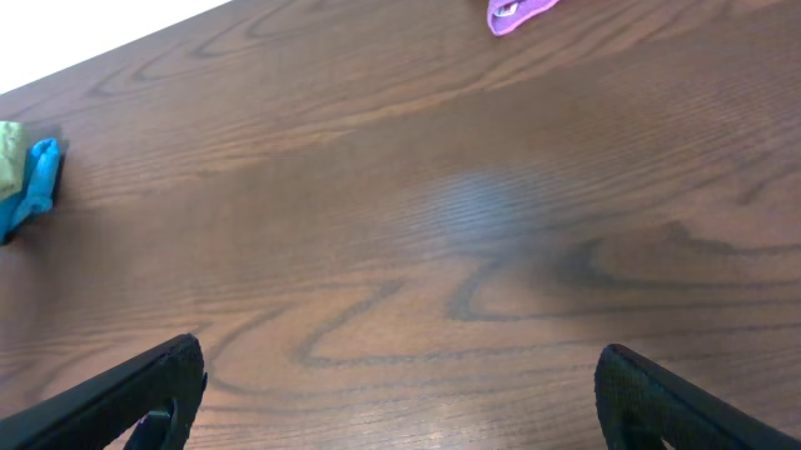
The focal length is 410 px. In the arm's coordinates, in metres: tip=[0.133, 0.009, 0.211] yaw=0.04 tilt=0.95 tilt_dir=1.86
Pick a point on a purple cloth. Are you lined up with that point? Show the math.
Purple cloth: pixel (507, 23)
Going straight down, the gripper lands at: (499, 412)
Error right in the picture ≈ 0.049 m
Error up in the picture ≈ 0.375 m
Picture right, in the arm's axes = (cos(yaw), sin(yaw)) = (cos(0.04), sin(0.04)) = (0.999, 0.040)
Picture up, in the arm's axes = (-sin(yaw), cos(yaw)) = (-0.040, 0.999)
Move = error right × picture right + error up × picture up = 0.049 × (0.999, 0.040) + 0.375 × (-0.040, 0.999) = (0.034, 0.377) m
New position = tip + move = (0.133, 0.009) + (0.034, 0.377) = (0.167, 0.386) m
Length of the move = √(0.034² + 0.377²) = 0.379 m
Lined up (within 0.02 m)? 0.379 ≥ 0.02, so no
